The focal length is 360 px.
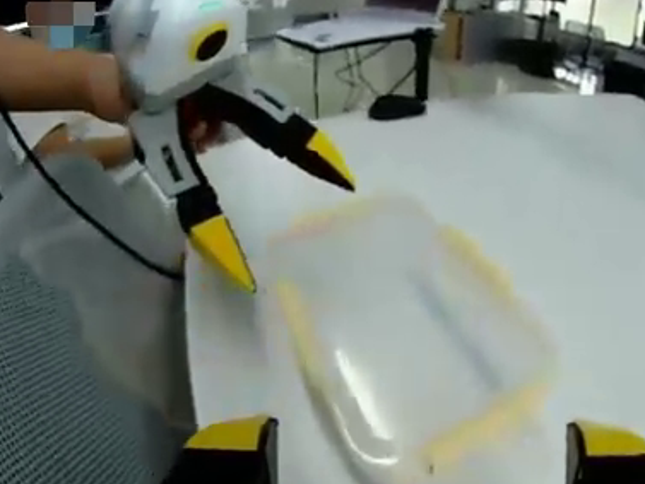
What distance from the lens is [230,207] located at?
42.2 cm

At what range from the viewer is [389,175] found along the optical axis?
1.382 feet

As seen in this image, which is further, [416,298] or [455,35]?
[455,35]

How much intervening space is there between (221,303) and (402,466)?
19.4cm

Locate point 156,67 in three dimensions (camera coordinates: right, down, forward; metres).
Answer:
(-0.099, -0.096, 0.172)

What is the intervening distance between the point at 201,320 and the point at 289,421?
0.403ft

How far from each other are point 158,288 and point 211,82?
178mm

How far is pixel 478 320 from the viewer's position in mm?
239

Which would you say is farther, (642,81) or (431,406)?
(642,81)

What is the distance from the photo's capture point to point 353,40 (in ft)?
1.842

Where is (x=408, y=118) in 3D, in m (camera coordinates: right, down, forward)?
(0.135, -0.208, 0.572)

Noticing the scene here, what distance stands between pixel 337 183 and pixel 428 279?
10.6cm

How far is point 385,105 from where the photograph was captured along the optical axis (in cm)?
57.6

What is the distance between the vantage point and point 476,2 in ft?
13.754

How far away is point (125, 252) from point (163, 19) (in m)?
0.188

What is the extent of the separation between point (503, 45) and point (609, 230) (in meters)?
5.005

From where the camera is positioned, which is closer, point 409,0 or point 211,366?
point 211,366

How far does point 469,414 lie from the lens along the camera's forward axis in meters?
0.185

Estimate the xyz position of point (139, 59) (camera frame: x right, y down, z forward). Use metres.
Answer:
(-0.113, -0.104, 0.172)

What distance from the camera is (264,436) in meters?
0.094

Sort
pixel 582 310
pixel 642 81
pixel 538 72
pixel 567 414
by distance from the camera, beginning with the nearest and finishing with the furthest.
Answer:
1. pixel 567 414
2. pixel 582 310
3. pixel 642 81
4. pixel 538 72

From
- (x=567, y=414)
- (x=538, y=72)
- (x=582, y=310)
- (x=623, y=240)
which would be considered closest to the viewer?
(x=567, y=414)

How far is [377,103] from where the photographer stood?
58.1 centimetres
